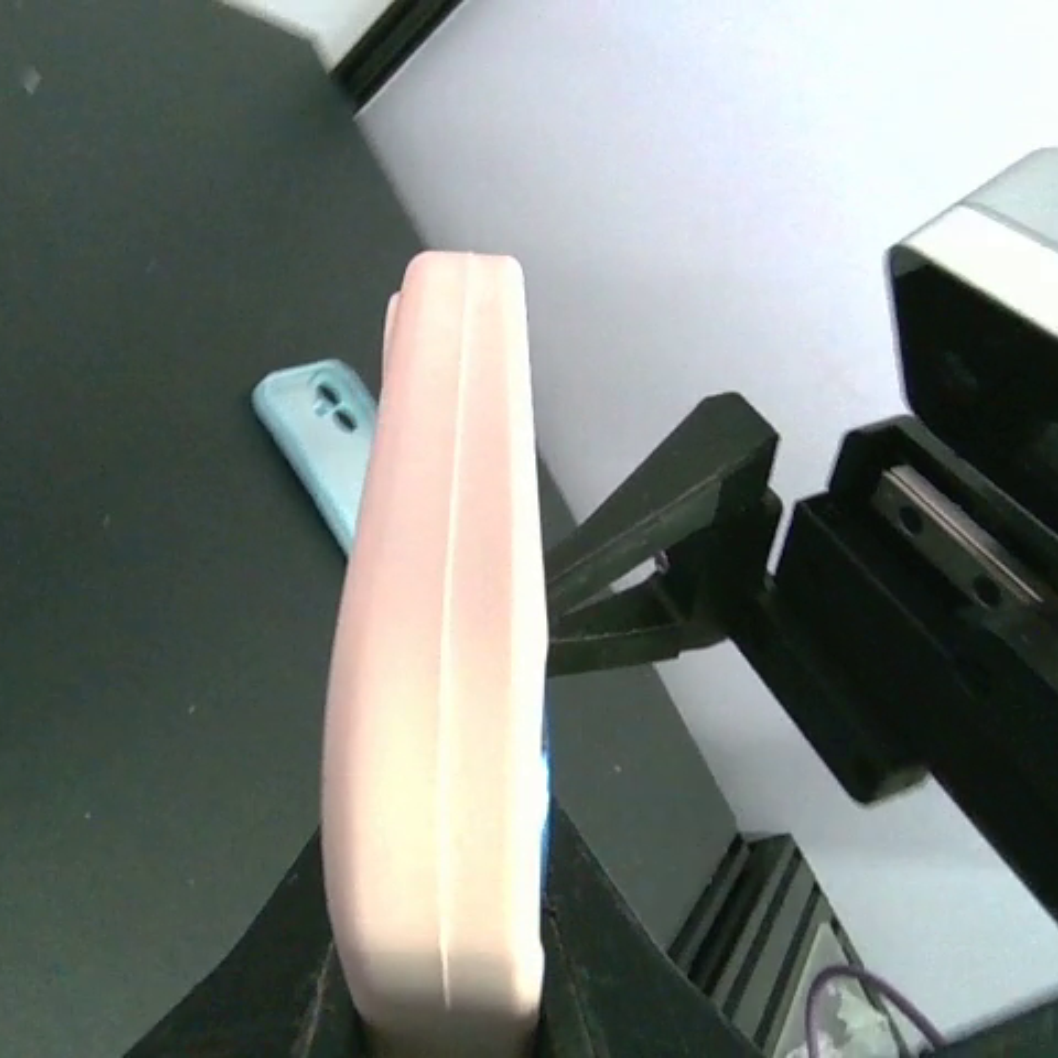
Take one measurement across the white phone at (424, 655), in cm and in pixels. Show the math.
Physical span ≈ 1.5 cm
Endpoints: (333, 655), (545, 655)
Span in pixels = 545 - 333 = 212 px
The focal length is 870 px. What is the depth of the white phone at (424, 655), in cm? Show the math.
Depth = focal length * physical span / span in pixels = 870 * 1.5 / 212 = 6.2 cm
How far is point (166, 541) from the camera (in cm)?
36.6
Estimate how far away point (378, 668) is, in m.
0.060
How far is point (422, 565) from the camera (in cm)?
6.5
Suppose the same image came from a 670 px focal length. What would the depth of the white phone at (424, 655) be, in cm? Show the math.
Depth = focal length * physical span / span in pixels = 670 * 1.5 / 212 = 4.7 cm
